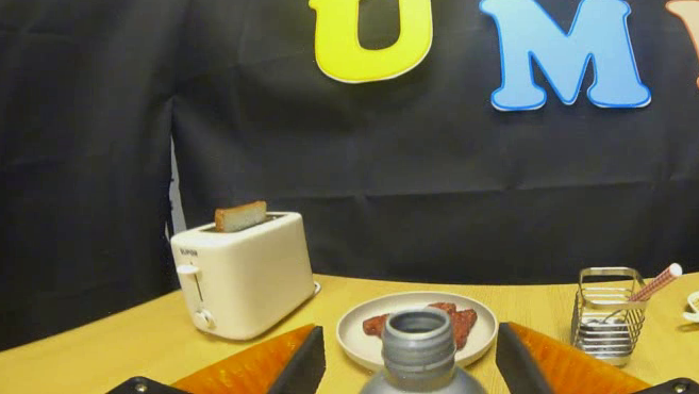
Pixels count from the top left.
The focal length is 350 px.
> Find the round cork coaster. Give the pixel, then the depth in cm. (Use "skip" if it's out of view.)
skip
> I'd like the distance from the camera to the spot at pixel (505,6).
55.3 cm, roughly.
> depth of the toaster
(Use "skip" if it's out of view.)
Somewhere near 40.8 cm.
> Point to a plate, then give the depth in cm. (Use "skip" if it's out of view.)
(352,328), 38.5 cm
> I want to know how far the spot at pixel (321,4) is from the camera.
Roughly 71.8 cm from the viewpoint.
